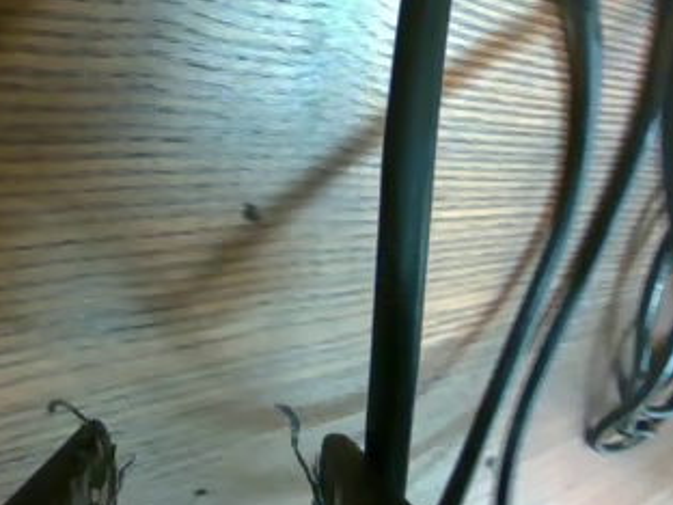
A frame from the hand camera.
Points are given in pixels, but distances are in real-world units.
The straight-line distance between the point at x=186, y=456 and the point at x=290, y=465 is 3.7cm.
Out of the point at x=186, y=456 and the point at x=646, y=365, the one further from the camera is the point at x=646, y=365.
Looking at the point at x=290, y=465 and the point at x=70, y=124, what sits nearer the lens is the point at x=70, y=124.
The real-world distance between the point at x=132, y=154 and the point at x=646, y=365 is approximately 30.7cm.
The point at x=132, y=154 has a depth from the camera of 9.5cm.
